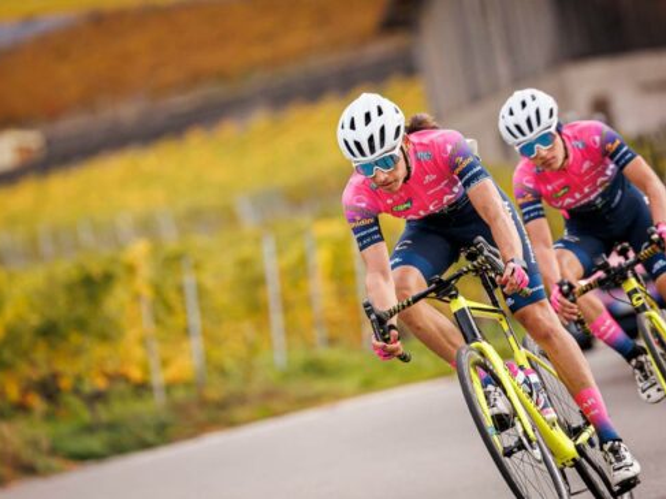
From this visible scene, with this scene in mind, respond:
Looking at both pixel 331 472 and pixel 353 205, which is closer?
pixel 353 205

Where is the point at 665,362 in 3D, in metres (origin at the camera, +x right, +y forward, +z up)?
(1.78, 17.28, -0.61)

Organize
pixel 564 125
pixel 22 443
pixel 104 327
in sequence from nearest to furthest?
pixel 564 125 < pixel 22 443 < pixel 104 327

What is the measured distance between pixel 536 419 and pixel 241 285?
33.0 meters

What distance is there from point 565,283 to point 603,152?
1.82 meters

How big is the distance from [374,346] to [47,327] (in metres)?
25.2

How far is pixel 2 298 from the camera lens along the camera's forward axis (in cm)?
4019

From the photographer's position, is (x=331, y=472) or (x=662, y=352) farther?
(x=331, y=472)

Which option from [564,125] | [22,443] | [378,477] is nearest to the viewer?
[564,125]

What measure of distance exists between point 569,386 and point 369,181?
141cm

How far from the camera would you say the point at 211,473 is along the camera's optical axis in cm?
2717

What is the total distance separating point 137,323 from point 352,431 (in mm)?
10067

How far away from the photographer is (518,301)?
15.8 m

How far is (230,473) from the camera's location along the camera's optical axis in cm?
2665

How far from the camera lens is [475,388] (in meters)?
14.2

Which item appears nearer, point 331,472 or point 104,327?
point 331,472

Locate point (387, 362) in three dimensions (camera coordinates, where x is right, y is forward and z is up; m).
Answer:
(0.75, 43.88, -1.55)

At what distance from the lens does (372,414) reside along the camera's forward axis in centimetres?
3319

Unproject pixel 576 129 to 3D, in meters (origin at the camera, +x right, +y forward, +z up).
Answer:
(1.41, 18.73, 0.70)

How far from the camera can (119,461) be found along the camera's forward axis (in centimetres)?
3274

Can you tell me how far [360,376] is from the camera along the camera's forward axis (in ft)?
138

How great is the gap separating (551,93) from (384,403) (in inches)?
1483

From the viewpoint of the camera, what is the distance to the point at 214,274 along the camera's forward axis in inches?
1873
